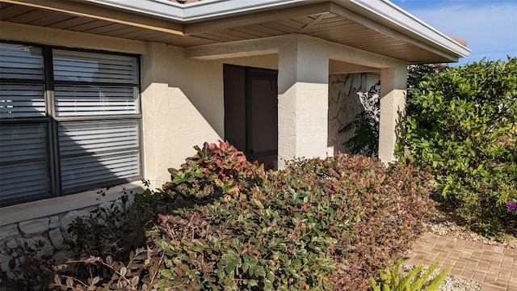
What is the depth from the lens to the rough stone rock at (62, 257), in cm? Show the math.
Opposite edges: (52, 256), (70, 256)
Actual span across the line of sight ~ 16.2 cm
Span in the image = 70 - 52 = 18 px
Focal length ~ 380 px
Distance from the camera = focal length * actual span / span in the image = 380 * 16.2 / 18 = 342.0 cm
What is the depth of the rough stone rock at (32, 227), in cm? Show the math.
Opposite edges: (18, 227), (49, 222)
Actual span across the line of sight ~ 34.5 cm
Span in the image = sqrt((49 - 18)**2 + (227 - 222)**2) = 31 px
Distance from the camera = focal length * actual span / span in the image = 380 * 34.5 / 31 = 422.9 cm
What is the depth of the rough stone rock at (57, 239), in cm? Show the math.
Opposite edges: (57, 227), (57, 248)
Actual span across the line of sight ~ 24.3 cm
Span in the image = 248 - 227 = 21 px
Distance from the camera = focal length * actual span / span in the image = 380 * 24.3 / 21 = 439.7 cm
